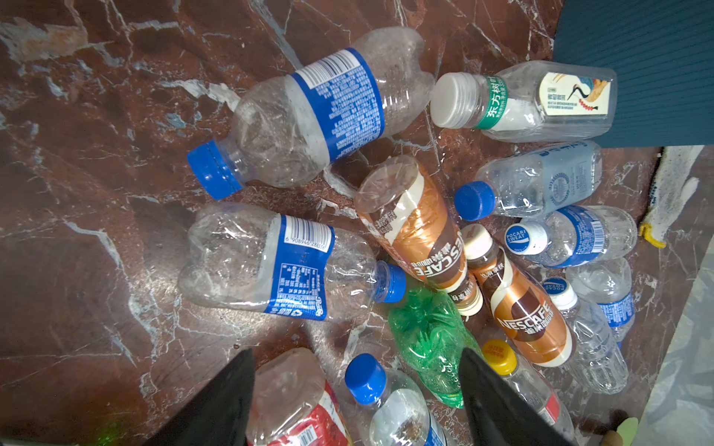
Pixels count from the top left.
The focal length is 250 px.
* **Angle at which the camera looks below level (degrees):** 66 deg
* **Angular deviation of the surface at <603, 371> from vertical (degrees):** 56 deg
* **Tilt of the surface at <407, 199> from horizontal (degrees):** 25 deg
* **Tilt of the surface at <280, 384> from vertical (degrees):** 11 deg
